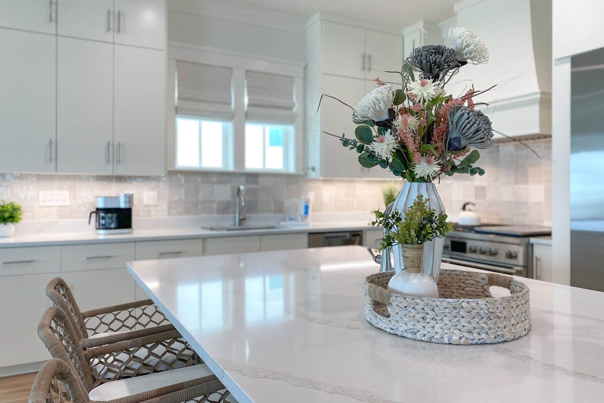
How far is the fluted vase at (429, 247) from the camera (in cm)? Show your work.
Edges: (432, 182), (428, 275)
Real size ≈ 24.9 cm
Size in the image = √((432 - 428)² + (275 - 182)²) = 93 px
Focal length ≈ 440 px
Depth = focal length · real size / size in the image = 440 · 24.9 / 93 = 117.8 cm
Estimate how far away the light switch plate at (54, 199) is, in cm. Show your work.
Edges: (38, 198), (69, 198)
Real size ≈ 24.3 cm
Size in the image = 69 - 38 = 31 px
Depth = focal length · real size / size in the image = 440 · 24.3 / 31 = 344.9 cm
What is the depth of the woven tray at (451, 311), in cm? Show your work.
Edges: (364, 307), (529, 307)
Real size ≈ 36.7 cm
Size in the image = 529 - 364 = 165 px
Depth = focal length · real size / size in the image = 440 · 36.7 / 165 = 97.9 cm
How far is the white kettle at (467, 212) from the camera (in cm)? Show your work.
Edges: (469, 201), (469, 226)
Real size ≈ 20.5 cm
Size in the image = 226 - 201 = 25 px
Depth = focal length · real size / size in the image = 440 · 20.5 / 25 = 360.8 cm
